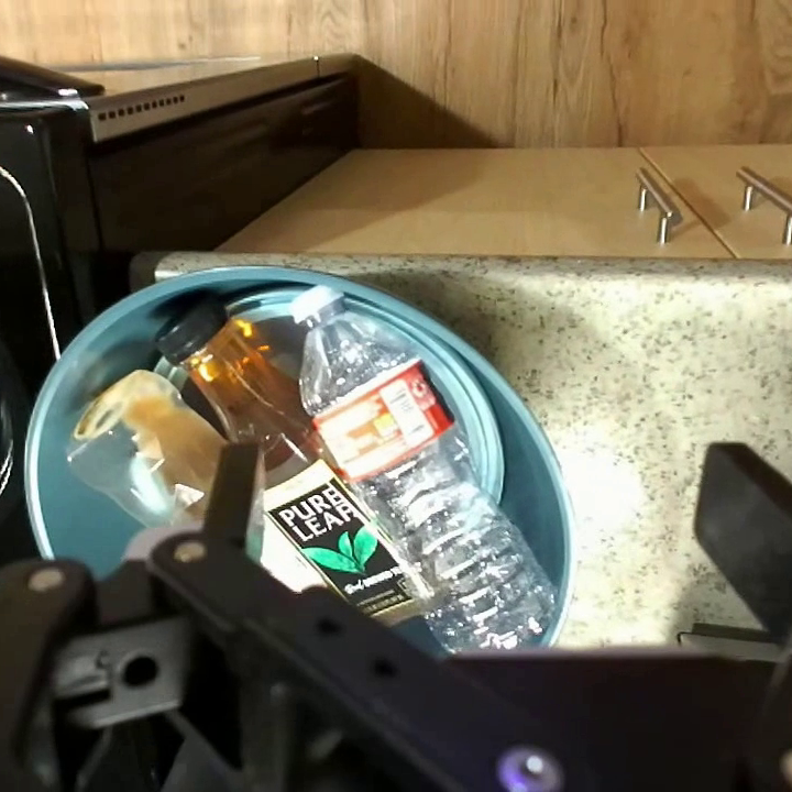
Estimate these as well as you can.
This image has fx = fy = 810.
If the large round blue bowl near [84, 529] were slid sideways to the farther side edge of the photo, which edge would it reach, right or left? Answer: Right
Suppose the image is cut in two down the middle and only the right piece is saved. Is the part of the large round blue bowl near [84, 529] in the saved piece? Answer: No
